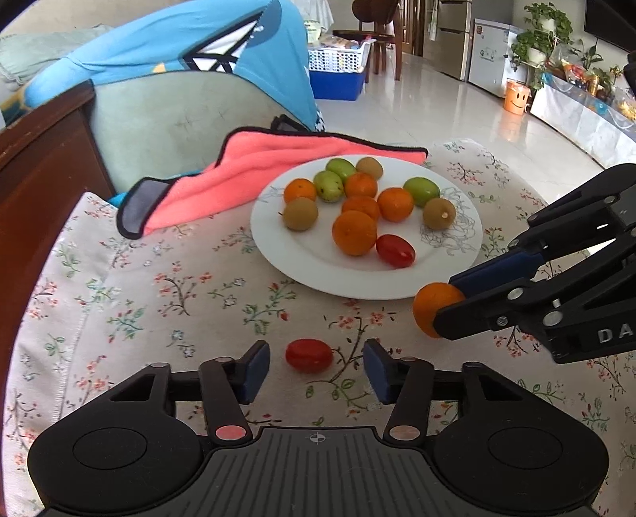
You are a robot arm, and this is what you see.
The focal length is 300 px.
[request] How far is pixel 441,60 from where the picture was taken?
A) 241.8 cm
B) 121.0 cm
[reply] A) 241.8 cm
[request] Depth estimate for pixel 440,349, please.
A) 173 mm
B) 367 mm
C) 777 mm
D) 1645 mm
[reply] A) 173 mm
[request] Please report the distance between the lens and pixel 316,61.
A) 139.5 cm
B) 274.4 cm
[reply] A) 139.5 cm
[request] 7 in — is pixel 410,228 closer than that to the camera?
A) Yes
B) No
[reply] B) No
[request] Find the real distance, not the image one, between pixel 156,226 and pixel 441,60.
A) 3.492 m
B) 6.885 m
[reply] A) 3.492 m
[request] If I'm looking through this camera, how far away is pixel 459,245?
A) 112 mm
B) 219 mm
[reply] B) 219 mm
